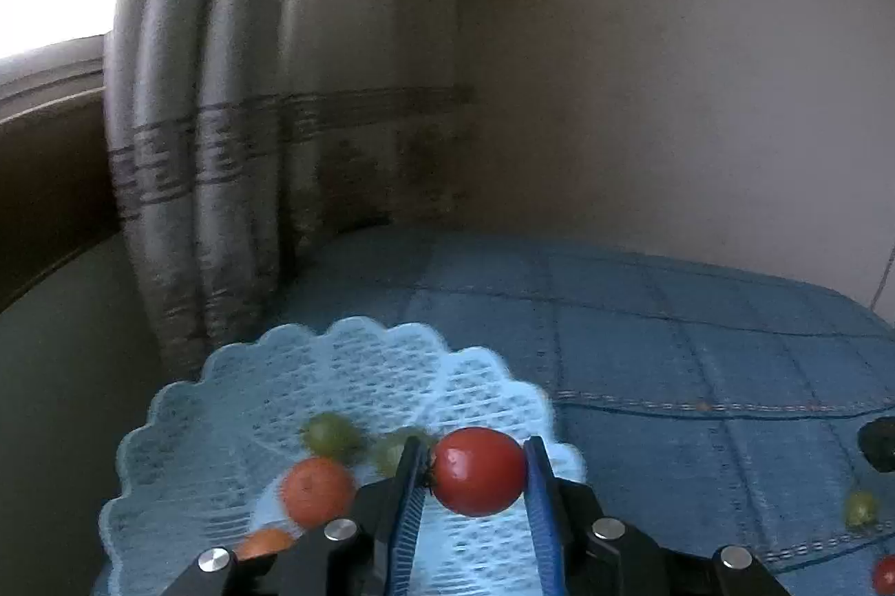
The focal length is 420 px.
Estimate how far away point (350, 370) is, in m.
0.247
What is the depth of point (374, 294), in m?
0.371
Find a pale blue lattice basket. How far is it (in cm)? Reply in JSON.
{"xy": [206, 463], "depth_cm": 19.1}
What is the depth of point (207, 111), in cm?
18.5
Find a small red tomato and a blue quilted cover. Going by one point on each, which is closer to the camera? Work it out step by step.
Small red tomato: pixel (477, 469), depth: about 10.6 cm
Blue quilted cover: pixel (710, 394), depth: about 29.7 cm
Compare the depths: 10.6 < 29.7
Closer to the camera: small red tomato
